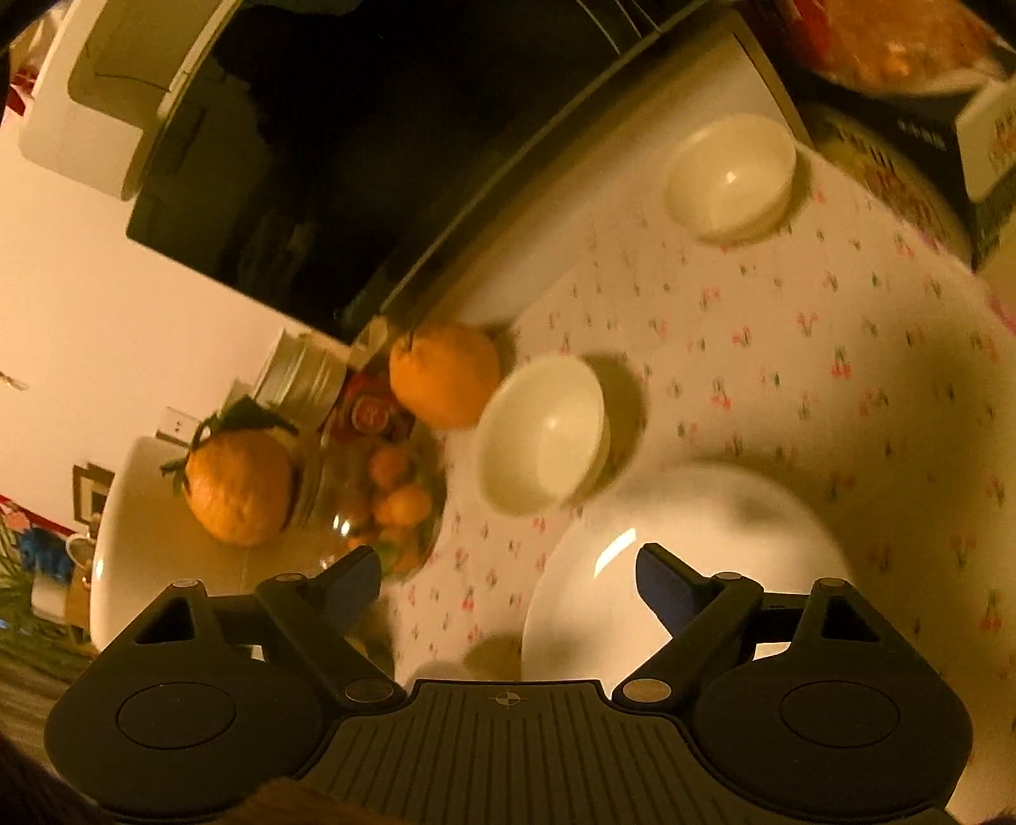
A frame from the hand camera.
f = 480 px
**Question:** Determine whether the orange seen at <442, 370> is wider than 0.21 m.
**Answer:** No.

**Question:** Estimate how far from the lens the orange seen at <442, 370> is. In meters, please. Roughly is fine.
**Answer:** 0.38 m.

**Question:** How much is the distance from the white bowl seen at <731, 173> to the white plate seen at <717, 516>? In meters, please. Roughly is fine.
**Answer:** 0.26 m.

